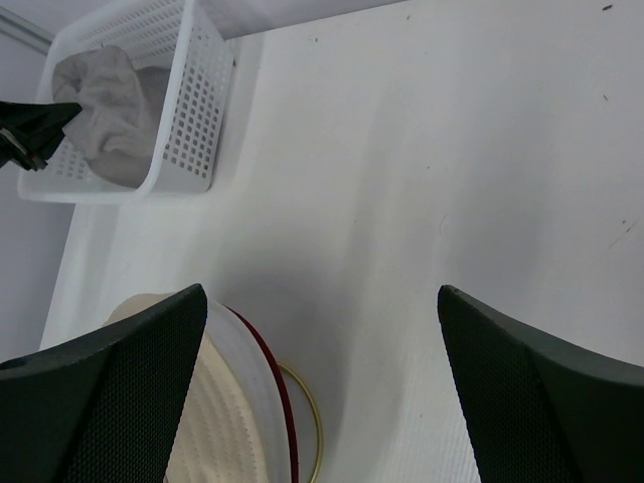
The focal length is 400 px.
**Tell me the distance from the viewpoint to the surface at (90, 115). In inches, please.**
18.3 inches

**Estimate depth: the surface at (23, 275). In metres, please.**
0.689 metres

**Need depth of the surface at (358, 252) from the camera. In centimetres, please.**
36.9 centimetres

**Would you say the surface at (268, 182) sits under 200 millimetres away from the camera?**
no

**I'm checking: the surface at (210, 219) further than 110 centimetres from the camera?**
no

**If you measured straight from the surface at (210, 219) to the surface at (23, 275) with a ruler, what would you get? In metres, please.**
0.450 metres

